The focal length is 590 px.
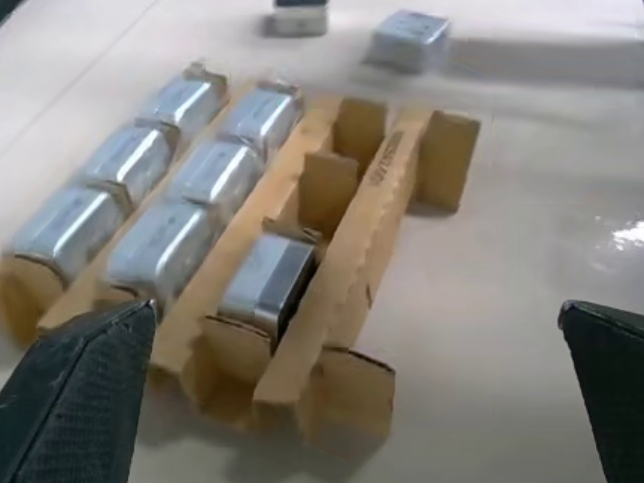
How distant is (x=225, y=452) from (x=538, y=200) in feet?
0.659

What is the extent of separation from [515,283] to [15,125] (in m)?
0.317

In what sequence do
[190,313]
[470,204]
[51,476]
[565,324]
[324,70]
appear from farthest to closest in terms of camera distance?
[324,70] > [470,204] > [190,313] > [565,324] > [51,476]

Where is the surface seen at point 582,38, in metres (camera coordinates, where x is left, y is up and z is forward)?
(-0.187, 0.147, 0.433)

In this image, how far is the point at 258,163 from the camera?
0.266 meters

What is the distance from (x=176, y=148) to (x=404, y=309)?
0.427ft

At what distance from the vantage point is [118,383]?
0.084 meters

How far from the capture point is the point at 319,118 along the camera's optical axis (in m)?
0.301

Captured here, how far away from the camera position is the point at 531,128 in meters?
0.351

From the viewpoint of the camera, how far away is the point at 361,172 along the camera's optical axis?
0.980 ft

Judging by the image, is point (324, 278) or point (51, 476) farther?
point (324, 278)

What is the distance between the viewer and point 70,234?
22.5cm

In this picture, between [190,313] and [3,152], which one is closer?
[190,313]

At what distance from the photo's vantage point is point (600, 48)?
1.382 feet

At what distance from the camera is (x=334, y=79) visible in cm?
40.0

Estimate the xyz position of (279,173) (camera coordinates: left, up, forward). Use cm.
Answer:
(1.9, 3.1, 26.8)

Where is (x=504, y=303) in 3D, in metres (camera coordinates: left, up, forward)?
(-0.079, -0.027, 0.255)

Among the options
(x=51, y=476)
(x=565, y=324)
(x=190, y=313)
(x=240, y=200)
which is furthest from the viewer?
(x=240, y=200)

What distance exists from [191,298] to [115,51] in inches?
11.89

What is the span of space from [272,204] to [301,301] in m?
0.057

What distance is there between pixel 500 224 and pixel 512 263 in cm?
2.7

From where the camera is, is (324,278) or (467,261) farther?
(467,261)

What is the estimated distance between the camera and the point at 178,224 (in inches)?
8.93
